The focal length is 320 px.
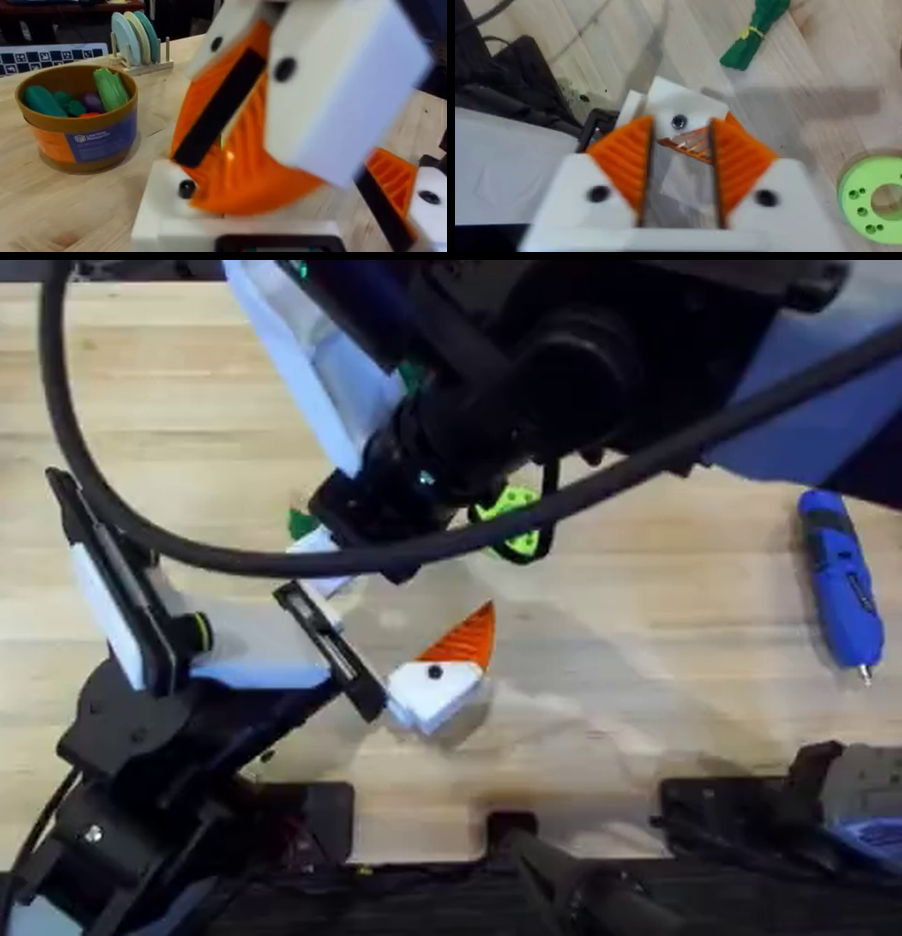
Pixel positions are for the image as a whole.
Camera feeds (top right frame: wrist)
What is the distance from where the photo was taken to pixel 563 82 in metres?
0.412

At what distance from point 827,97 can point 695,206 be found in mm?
194

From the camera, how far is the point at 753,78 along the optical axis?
35.8 centimetres

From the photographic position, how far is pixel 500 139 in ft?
0.529

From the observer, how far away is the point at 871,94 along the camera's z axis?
33.3cm

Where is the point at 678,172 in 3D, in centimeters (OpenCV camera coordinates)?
(0.0, 5.6, 38.7)

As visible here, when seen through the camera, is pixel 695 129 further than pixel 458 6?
No

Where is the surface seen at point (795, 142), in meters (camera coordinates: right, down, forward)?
(0.128, 0.019, 0.354)

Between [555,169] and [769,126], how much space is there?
24.5 cm

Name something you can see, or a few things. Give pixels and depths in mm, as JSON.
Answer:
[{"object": "white holder", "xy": [673, 102], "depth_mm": 207}, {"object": "dark green vegetable", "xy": [755, 24], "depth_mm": 333}]

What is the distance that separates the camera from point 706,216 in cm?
38.4

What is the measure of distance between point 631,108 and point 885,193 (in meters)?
0.293

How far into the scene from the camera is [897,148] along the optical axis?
0.332 m

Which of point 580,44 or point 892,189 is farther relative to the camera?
point 580,44

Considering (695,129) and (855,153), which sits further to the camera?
(855,153)

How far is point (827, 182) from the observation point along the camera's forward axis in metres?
0.350

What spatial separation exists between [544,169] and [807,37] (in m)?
0.294

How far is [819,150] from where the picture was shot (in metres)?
0.349
